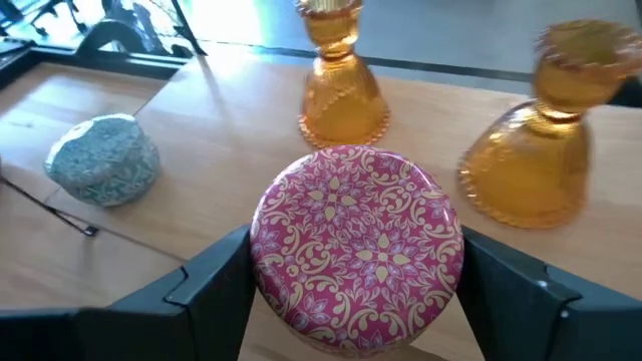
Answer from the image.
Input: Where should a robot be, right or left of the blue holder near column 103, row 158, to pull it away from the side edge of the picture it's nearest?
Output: right
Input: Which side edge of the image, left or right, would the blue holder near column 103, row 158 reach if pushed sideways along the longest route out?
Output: right
